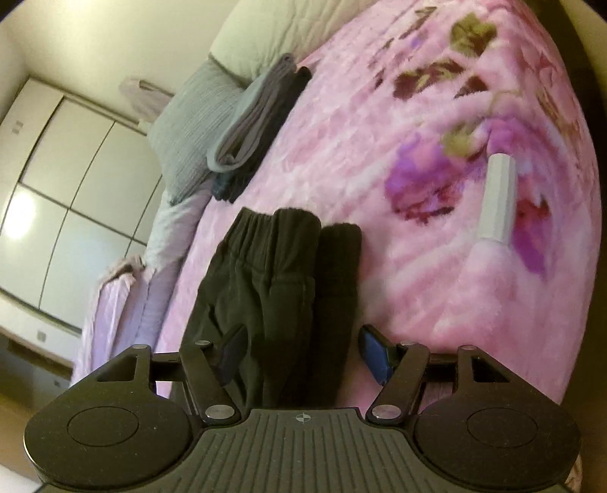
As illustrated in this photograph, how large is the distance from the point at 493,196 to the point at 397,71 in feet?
0.594

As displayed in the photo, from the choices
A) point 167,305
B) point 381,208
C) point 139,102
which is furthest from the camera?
point 139,102

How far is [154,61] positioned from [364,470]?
169.1 cm

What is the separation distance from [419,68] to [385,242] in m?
0.164

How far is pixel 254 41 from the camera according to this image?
0.606 m

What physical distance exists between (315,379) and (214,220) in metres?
0.573

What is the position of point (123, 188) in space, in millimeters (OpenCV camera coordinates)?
(-1452, -595, 1891)

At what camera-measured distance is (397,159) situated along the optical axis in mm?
169

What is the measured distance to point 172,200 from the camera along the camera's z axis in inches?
31.65

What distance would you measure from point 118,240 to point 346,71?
2.206 metres

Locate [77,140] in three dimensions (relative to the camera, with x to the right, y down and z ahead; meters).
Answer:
(-1.862, -1.009, 1.611)

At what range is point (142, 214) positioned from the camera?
1.998 metres

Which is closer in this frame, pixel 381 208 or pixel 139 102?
pixel 381 208

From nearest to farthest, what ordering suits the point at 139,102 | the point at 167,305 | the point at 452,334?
the point at 452,334, the point at 167,305, the point at 139,102

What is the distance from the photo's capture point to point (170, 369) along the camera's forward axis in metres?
0.080

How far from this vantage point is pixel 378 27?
11.89 inches

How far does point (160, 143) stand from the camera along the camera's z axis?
31.62 inches

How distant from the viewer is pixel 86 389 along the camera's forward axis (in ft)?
0.174

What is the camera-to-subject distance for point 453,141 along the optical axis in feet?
0.442

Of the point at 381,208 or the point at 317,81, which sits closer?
the point at 381,208

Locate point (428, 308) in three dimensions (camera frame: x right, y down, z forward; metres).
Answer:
(0.059, 0.022, 0.125)

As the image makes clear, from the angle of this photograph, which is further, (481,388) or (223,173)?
(223,173)

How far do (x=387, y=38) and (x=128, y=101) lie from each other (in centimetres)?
199.1
